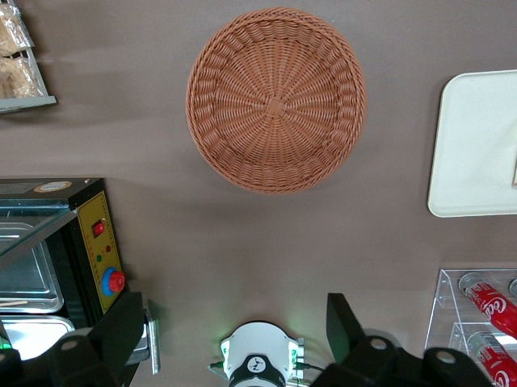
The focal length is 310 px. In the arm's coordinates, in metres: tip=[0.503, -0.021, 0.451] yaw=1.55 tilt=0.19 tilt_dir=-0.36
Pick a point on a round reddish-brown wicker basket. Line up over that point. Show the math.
Round reddish-brown wicker basket: at (277, 93)
Spot straight below the gripper: (267, 145)
Gap right in the picture ~ 0.018 m
Gap up in the picture ~ 0.093 m
Picture right, in the arm's axes = (cos(yaw), sin(yaw)) = (cos(1.55), sin(1.55)) = (0.021, 1.000)
Picture up, in the arm's axes = (-sin(yaw), cos(yaw)) = (-1.000, 0.021)
Move = gap right * picture right + gap up * picture up = 0.018 * (0.021, 1.000) + 0.093 * (-1.000, 0.021) = (-0.093, 0.020) m
Target = tip + move = (0.503, -0.021) + (-0.093, 0.020) = (0.410, -0.001) m
Length of the move = sqrt((-0.093)**2 + 0.020**2) = 0.095 m
Lined up before moving (within 0.02 m)? 0.095 >= 0.02, so no
